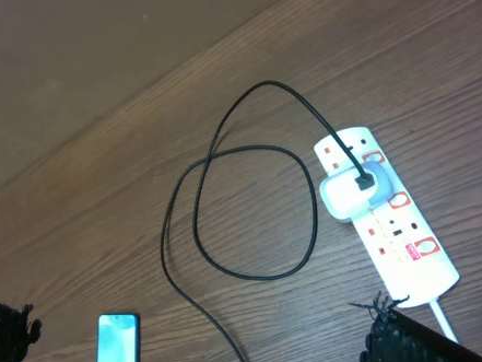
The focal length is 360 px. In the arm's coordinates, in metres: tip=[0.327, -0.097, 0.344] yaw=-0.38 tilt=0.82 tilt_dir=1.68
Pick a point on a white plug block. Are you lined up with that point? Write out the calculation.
White plug block: at (409, 257)
Going straight down, the gripper lands at: (343, 302)
Gap right in the picture: about 0.070 m
Gap up in the picture: about 0.046 m
Picture right, in the arm's axes = (cos(yaw), sin(yaw)) = (cos(-0.38), sin(-0.38)) = (0.929, -0.371)
Picture up, in the arm's axes = (-sin(yaw), cos(yaw)) = (0.371, 0.929)
Move = gap right * picture right + gap up * picture up = 0.070 * (0.929, -0.371) + 0.046 * (0.371, 0.929) = (0.082, 0.017) m
Goal = tip + move = (0.327, -0.097) + (0.082, 0.017) = (0.409, -0.080) m
Length of the move = sqrt(0.082^2 + 0.017^2) = 0.084 m
Lined up (within 0.02 m)? 0.084 >= 0.02, so no
